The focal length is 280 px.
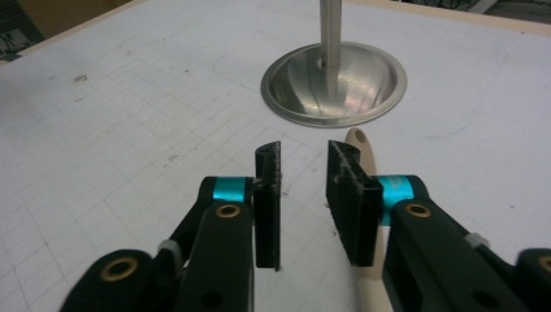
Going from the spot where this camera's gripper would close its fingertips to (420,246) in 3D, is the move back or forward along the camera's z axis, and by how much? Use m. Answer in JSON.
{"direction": "back", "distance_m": 0.058}

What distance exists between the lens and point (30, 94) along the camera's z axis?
1.227 ft

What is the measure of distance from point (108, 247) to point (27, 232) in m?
0.08

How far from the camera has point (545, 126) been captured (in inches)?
8.53

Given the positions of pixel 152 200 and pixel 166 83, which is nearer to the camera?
pixel 152 200

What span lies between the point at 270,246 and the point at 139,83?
336 mm

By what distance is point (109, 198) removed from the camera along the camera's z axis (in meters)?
0.23

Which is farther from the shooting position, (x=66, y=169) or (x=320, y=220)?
(x=66, y=169)

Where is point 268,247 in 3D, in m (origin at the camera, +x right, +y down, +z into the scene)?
(-0.002, 0.026, 0.079)

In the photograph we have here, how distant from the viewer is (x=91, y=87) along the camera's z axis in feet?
1.19

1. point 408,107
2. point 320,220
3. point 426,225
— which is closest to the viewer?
point 426,225

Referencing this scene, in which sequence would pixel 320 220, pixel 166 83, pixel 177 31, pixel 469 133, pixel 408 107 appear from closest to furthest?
pixel 320 220
pixel 469 133
pixel 408 107
pixel 166 83
pixel 177 31

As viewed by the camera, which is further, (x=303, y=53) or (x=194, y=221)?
(x=303, y=53)

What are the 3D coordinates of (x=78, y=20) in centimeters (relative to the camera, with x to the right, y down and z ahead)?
(-109.2, -75.2, 155.6)

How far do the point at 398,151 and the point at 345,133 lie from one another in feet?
0.15

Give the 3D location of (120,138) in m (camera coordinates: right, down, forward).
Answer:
(-0.156, -0.017, 0.284)

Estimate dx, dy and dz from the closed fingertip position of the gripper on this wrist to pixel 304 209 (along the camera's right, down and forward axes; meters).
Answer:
(0.012, 0.032, 0.088)

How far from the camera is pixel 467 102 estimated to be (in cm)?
24.6

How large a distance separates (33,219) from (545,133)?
0.41 meters

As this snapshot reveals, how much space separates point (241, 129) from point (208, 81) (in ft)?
0.33

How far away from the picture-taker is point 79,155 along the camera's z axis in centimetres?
27.6

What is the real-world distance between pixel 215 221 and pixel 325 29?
23.7 centimetres

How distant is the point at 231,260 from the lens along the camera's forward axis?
5.2 centimetres

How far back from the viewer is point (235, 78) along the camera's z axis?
323mm

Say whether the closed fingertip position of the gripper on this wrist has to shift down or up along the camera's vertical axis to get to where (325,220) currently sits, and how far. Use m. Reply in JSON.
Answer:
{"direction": "down", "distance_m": 0.038}

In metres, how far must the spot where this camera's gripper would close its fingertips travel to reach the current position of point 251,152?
0.14

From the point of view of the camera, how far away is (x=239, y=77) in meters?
0.33
